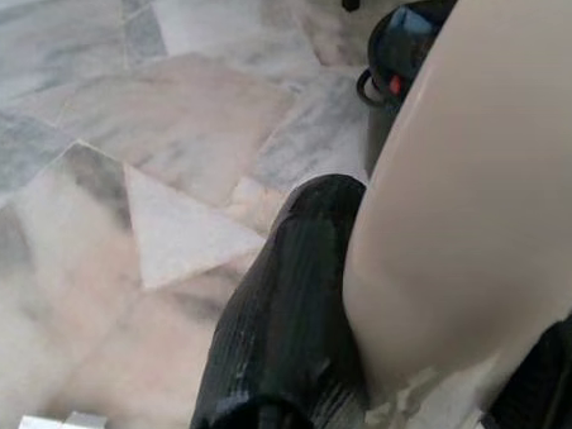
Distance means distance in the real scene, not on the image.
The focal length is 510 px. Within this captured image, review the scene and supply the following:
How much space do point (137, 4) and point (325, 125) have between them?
1.789ft

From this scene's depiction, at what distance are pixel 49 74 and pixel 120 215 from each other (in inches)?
15.09

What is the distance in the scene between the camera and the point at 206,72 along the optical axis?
1041mm

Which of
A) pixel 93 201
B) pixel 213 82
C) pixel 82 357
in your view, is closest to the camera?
pixel 82 357

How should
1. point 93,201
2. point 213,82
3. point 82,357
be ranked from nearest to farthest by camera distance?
1. point 82,357
2. point 93,201
3. point 213,82

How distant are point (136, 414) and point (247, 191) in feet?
1.248

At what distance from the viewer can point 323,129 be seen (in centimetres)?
96.3

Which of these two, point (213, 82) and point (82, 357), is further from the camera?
point (213, 82)

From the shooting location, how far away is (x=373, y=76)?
714mm

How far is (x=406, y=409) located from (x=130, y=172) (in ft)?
2.978

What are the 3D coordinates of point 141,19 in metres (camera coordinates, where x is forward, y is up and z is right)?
(1.124, 0.431, -0.318)

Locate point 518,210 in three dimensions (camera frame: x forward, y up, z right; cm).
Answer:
(5.9, 0.0, 2.7)

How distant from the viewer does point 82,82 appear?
1.030m

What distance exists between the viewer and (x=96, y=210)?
0.884 meters

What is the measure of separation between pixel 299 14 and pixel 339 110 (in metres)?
0.300

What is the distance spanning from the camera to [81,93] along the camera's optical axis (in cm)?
101.6

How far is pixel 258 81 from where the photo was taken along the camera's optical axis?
1.028m

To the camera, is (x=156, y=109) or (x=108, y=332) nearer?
(x=108, y=332)

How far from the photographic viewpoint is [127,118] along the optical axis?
0.982 meters

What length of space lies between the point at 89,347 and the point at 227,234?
0.852 ft

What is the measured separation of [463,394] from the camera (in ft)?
0.210

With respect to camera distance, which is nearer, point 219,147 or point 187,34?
point 219,147

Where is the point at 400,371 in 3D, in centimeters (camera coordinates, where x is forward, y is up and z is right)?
(6.2, -1.9, 1.4)
